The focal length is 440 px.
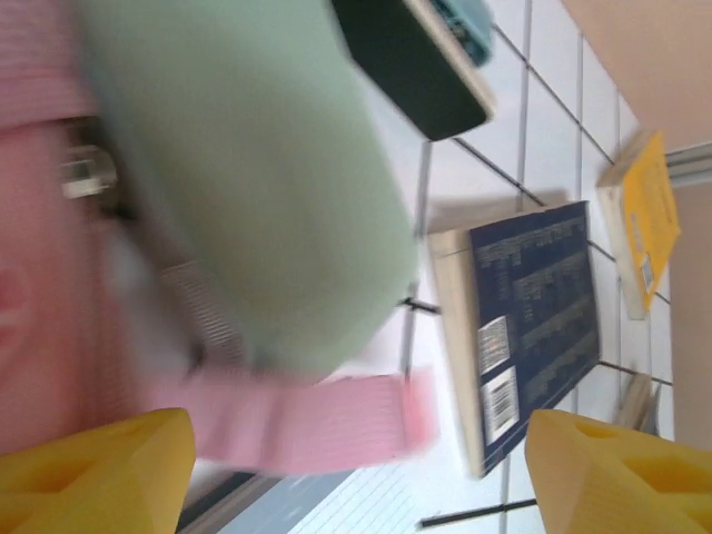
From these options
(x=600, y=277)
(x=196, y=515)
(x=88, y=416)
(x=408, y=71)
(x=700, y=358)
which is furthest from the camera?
(x=700, y=358)

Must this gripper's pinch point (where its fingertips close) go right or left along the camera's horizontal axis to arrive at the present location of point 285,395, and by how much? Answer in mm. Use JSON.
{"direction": "left", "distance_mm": 20}

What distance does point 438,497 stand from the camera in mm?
213

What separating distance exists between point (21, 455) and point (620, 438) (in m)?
0.100

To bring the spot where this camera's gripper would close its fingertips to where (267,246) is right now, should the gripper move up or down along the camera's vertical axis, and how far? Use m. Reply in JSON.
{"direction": "up", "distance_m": 0.040}

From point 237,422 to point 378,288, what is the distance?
54 millimetres

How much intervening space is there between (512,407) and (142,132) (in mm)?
228

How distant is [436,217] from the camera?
0.231m

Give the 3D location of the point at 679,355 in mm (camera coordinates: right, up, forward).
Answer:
(415, -109, 555)

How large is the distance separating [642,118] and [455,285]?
1.635 feet

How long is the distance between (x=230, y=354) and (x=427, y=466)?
0.136 m

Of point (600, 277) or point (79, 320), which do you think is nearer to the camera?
point (79, 320)

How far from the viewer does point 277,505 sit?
0.138m

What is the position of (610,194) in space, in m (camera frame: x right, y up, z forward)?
(0.233, 0.069, 0.396)

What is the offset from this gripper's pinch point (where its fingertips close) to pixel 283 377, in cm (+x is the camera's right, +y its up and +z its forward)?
(-2.0, 0.5, 2.5)

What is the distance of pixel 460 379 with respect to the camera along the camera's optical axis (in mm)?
225

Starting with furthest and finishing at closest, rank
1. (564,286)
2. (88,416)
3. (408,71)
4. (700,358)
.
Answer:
(700,358) → (564,286) → (408,71) → (88,416)

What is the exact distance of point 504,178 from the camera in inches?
11.22

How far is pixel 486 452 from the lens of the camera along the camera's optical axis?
22.7 centimetres

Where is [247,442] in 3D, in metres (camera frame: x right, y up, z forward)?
(-0.028, -0.046, 0.116)

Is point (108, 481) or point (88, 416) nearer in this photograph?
point (108, 481)

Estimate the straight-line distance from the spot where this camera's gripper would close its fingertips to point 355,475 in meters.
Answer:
0.097

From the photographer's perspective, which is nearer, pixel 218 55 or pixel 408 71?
pixel 218 55

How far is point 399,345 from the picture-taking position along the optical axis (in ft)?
0.666

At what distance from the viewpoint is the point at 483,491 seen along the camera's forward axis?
239 mm

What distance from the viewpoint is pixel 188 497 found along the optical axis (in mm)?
132

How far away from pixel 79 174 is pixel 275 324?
2.13 inches
